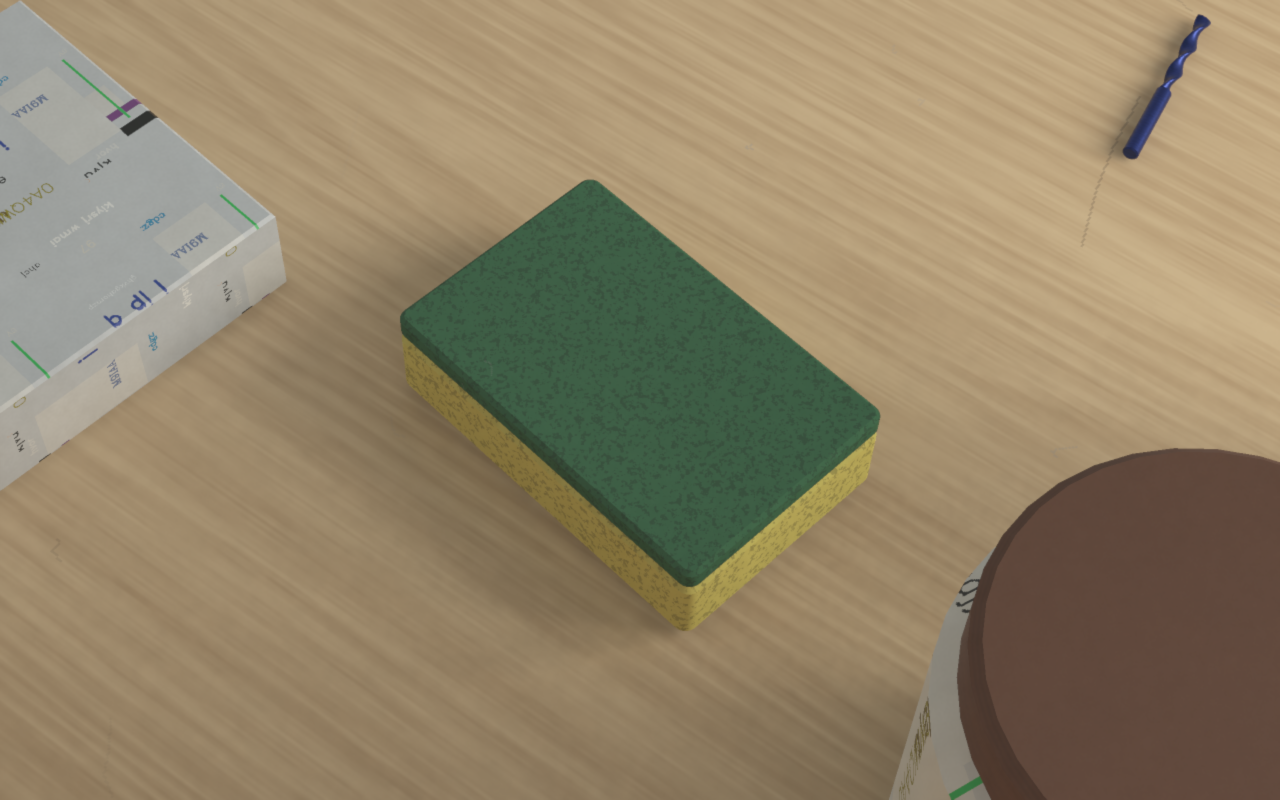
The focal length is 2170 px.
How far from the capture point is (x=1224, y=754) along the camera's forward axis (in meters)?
0.32

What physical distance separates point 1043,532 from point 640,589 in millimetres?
127

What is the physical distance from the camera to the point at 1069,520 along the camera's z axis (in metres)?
0.35

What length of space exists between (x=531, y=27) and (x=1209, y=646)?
10.90 inches

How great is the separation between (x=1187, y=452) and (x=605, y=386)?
0.14 metres

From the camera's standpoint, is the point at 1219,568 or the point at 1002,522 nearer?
the point at 1219,568

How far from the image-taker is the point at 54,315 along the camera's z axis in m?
0.46

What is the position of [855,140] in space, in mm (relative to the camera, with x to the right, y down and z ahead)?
(53, -63, 530)

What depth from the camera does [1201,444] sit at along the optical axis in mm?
483

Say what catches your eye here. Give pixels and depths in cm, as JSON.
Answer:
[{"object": "sponge", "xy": [639, 400], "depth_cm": 45.4}]

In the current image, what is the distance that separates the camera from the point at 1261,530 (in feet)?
1.14

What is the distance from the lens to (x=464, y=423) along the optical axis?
0.47m

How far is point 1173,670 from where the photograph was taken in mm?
331

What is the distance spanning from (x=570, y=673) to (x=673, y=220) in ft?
0.40

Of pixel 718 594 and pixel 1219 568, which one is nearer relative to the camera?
pixel 1219 568

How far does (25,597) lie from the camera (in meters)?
0.45

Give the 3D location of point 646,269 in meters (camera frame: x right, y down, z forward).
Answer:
(0.001, -0.028, 0.474)

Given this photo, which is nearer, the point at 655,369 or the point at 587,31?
the point at 655,369
